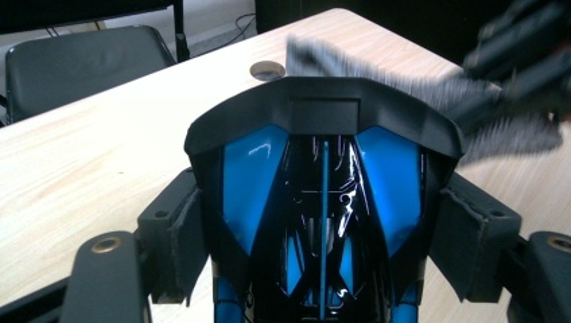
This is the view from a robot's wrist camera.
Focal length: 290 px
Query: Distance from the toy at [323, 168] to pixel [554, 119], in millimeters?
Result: ~163 mm
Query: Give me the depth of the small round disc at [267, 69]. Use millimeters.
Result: ~408 mm
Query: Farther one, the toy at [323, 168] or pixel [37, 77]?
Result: pixel [37, 77]
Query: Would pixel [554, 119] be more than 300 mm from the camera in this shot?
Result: no
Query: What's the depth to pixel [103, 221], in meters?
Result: ~0.250 m
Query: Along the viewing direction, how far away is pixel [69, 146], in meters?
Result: ~0.297 m
